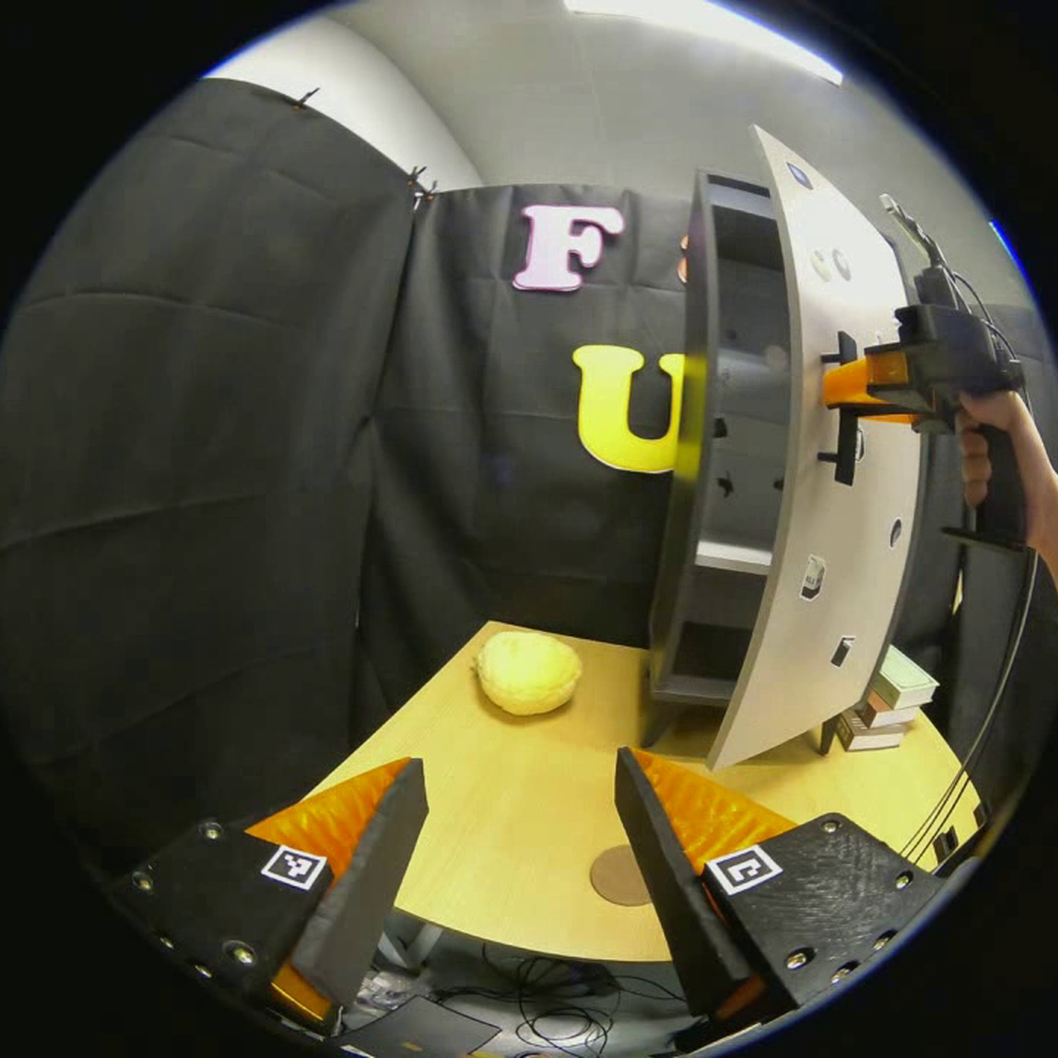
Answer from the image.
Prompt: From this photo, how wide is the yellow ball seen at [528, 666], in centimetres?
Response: The physical width of the yellow ball seen at [528, 666] comes out to 17.7 centimetres.

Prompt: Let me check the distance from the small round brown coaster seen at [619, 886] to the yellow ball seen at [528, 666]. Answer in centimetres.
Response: The distance of the small round brown coaster seen at [619, 886] from the yellow ball seen at [528, 666] is about 43.5 centimetres.

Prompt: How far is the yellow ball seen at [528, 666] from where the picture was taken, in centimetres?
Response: The yellow ball seen at [528, 666] appears at a camera distance of 75.2 centimetres.

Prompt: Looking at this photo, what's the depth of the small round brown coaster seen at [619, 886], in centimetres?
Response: The depth of the small round brown coaster seen at [619, 886] is 39.2 centimetres.

